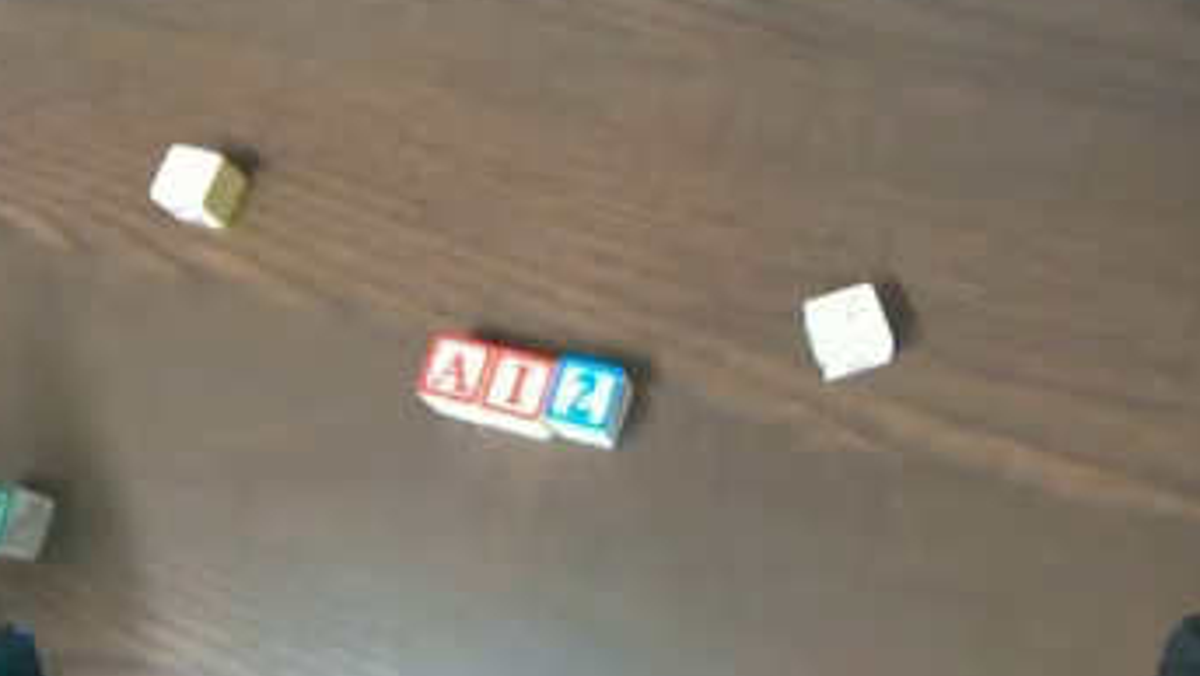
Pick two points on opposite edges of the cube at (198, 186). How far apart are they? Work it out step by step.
Physical size ≈ 4.2 cm
Edge pixels: (163, 171), (240, 204)
Size in pixels = √((240 − 163)² + (204 − 171)²) = 84 px
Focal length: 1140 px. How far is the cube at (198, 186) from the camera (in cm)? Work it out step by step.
Distance from the camera = focal length × physical size / size in pixels = 1140 × 4.2 / 84 = 57.0 cm
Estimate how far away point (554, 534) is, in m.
0.512
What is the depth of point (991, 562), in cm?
47.2
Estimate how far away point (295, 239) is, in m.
0.597
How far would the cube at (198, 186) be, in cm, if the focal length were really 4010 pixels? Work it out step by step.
Distance from the camera = focal length × physical size / size in pixels = 4010 × 4.2 / 84 = 200.5 cm
